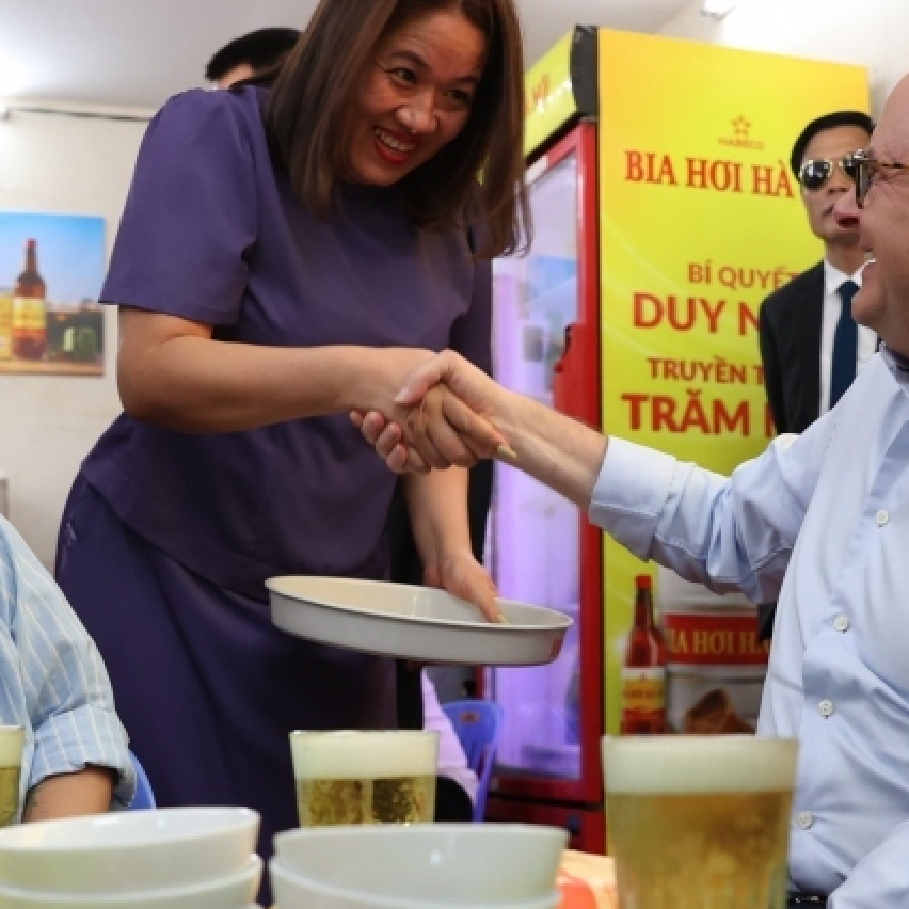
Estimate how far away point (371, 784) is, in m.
1.153
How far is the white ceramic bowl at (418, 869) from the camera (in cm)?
78.6
